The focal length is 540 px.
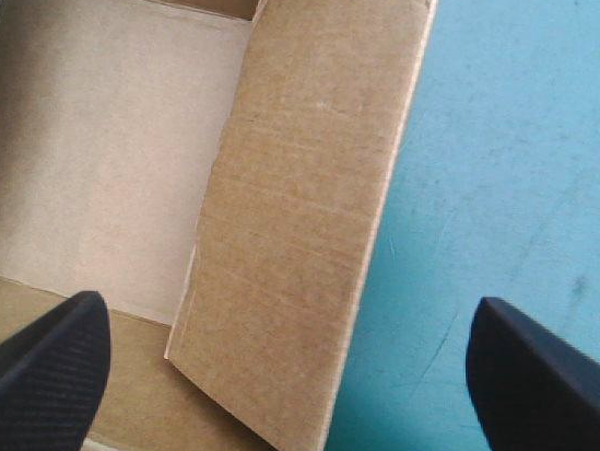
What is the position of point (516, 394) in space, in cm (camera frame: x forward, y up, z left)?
(10.4, -3.1, -4.0)

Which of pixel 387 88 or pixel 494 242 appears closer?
pixel 387 88

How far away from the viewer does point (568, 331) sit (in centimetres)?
28.4

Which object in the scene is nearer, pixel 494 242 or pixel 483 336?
pixel 483 336

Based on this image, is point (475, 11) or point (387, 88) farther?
point (475, 11)

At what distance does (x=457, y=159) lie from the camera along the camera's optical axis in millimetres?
288

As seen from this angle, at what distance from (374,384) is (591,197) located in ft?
0.484

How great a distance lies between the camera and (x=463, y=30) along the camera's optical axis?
285 millimetres

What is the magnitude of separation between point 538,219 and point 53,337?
0.826ft

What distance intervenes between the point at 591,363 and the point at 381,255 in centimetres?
19.9

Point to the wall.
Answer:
[296, 216]

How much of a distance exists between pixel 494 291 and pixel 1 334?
0.240 m

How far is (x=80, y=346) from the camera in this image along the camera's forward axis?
0.346ft

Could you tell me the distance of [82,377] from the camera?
108mm

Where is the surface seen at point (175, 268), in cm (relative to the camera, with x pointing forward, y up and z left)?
(30.6, -2.4, 7.1)

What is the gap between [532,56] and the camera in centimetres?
28.2

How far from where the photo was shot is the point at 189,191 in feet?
0.997

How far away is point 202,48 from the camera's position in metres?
0.300
